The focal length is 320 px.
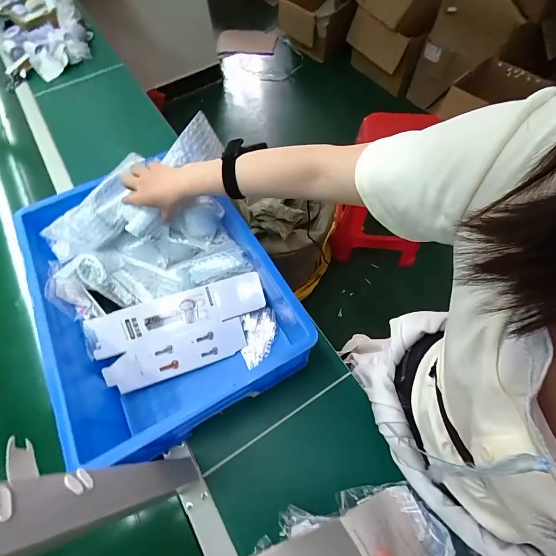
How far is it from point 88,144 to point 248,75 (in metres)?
1.151

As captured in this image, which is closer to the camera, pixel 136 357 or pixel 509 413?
pixel 509 413

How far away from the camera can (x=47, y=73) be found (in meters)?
1.007

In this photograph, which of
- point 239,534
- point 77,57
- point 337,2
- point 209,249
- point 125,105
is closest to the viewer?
point 239,534

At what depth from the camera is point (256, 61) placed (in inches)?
87.49

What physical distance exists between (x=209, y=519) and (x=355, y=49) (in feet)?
7.349

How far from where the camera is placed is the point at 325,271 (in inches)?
56.30

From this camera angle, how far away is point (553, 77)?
1421 mm

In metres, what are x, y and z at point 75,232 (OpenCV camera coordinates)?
(-0.329, -0.074, 0.513)

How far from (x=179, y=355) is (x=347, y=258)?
103.8cm

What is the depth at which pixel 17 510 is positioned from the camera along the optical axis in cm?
18.2

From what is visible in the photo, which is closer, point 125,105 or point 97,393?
point 97,393

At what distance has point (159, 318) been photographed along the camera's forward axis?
21.03 inches

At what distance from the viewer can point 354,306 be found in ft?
4.718

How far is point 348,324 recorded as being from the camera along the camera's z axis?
55.33 inches

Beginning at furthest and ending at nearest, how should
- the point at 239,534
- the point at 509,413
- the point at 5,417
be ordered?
the point at 5,417 → the point at 239,534 → the point at 509,413

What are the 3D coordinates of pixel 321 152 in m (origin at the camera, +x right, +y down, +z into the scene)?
(0.053, -0.154, 0.387)

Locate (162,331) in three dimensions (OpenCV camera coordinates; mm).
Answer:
(-197, 91, 538)

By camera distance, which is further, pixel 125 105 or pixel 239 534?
pixel 125 105

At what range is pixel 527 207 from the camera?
18.2 cm

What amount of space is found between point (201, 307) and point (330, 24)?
189.2 centimetres

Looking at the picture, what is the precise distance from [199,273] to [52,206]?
0.955 ft

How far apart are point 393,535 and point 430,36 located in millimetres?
1961
